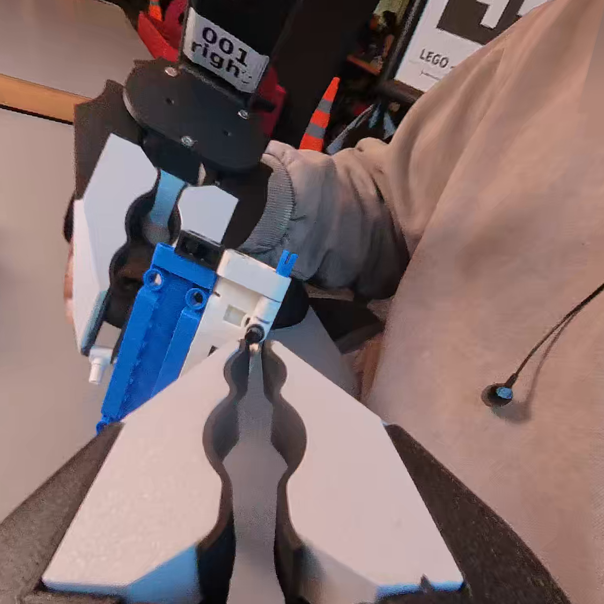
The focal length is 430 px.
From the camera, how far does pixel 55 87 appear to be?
0.550 m

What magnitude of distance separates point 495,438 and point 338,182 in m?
0.238

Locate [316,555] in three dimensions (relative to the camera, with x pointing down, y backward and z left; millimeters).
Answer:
(41, -62, -2)

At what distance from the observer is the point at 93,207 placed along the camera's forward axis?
184 mm

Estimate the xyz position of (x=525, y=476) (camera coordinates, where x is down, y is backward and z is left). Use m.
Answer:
(0.086, -0.207, -0.106)

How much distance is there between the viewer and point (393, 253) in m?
0.416

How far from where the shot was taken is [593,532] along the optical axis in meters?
0.182

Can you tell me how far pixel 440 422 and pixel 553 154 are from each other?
161 millimetres

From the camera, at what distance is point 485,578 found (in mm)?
61

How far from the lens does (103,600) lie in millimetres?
52

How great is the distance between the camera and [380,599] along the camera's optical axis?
5.7 centimetres

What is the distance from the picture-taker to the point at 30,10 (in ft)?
2.930

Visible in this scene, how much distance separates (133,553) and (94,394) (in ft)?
0.623

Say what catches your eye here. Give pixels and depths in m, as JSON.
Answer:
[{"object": "blue-and-white lego block", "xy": [183, 315], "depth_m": 0.148}]
